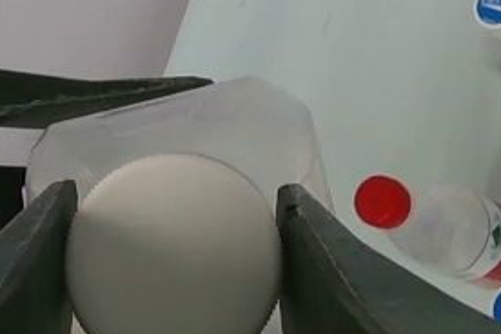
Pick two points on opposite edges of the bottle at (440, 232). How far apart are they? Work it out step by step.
Actual span: about 5.5 cm
Endpoints: (426, 263), (461, 187)
Span in pixels = sqrt((461 - 426)^2 + (263 - 187)^2) = 84 px
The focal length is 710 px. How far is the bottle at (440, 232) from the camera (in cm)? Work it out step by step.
Depth = focal length * actual span / span in pixels = 710 * 5.5 / 84 = 46.5 cm
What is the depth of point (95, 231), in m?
0.124
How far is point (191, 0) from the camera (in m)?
0.936
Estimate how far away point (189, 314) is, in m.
0.124
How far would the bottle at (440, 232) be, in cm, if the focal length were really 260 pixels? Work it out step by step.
Depth = focal length * actual span / span in pixels = 260 * 5.5 / 84 = 17.0 cm
